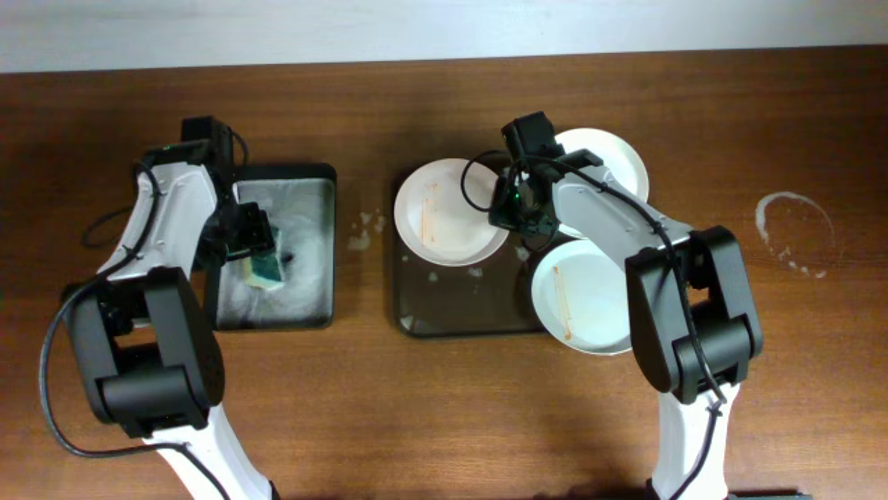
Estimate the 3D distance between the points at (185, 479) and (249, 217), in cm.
36.2
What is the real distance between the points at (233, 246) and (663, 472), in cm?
57.7
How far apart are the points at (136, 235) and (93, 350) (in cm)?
10.8
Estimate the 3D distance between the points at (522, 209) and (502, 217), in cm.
4.8
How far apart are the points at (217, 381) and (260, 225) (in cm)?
33.7
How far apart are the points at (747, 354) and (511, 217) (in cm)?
40.2
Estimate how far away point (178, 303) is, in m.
0.49
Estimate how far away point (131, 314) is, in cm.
52.8
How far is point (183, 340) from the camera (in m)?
0.50
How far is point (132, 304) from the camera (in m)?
0.52
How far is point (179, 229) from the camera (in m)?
0.57
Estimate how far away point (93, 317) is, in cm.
48.9
